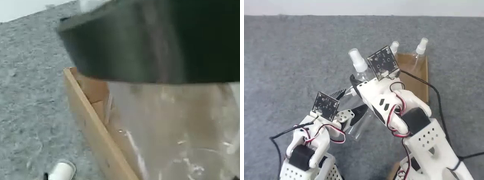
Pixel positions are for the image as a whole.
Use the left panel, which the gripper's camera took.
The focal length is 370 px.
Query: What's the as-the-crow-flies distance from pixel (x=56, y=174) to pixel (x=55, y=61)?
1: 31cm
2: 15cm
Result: 2
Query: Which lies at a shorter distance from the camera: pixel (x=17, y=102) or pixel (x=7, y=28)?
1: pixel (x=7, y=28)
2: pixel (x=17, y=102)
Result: 2
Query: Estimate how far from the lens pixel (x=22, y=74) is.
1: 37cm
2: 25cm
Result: 1
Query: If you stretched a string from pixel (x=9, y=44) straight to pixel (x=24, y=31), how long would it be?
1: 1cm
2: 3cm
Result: 2
